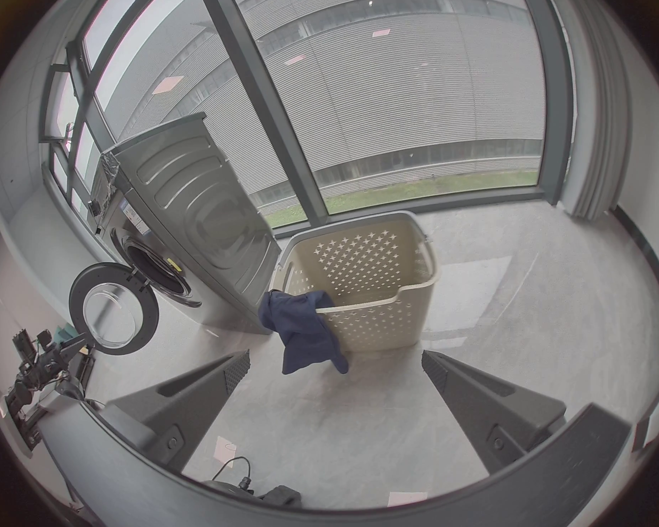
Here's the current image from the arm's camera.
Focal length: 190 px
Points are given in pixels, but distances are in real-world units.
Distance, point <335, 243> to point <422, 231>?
About 10.2 in, straight-line.

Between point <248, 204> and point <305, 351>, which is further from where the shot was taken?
The more distant is point <248, 204>.

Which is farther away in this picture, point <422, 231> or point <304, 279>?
Point <304, 279> is the farther one.

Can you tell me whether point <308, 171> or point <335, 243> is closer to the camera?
It's point <335, 243>.

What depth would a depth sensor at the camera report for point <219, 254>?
Close to 21.7 in.

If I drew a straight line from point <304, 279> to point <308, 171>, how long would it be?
About 26.1 in, straight-line.

